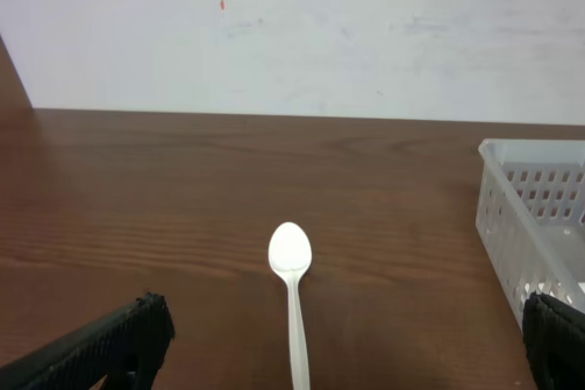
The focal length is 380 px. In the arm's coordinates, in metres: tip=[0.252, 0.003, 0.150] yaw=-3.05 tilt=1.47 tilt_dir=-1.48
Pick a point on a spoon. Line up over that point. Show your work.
Spoon: at (289, 254)
Going straight down, the gripper lands: below the picture
Offset right in the picture ~ -0.043 m
Offset up in the picture ~ 0.184 m
Picture right, in the arm's axes = (cos(yaw), sin(yaw)) = (cos(-3.05), sin(-3.05)) = (-0.996, -0.091)
Picture up, in the arm's axes = (-sin(yaw), cos(yaw)) = (0.091, -0.996)
Move = offset right * picture right + offset up * picture up = -0.043 * (-0.996, -0.091) + 0.184 * (0.091, -0.996) = (0.060, -0.179) m
Target = tip + move = (0.252, 0.003) + (0.060, -0.179) = (0.312, -0.176) m
Length of the move = sqrt(0.060**2 + (-0.179)**2) = 0.189 m
Lined up before moving (within 0.02 m)? 0.189 >= 0.02, so no
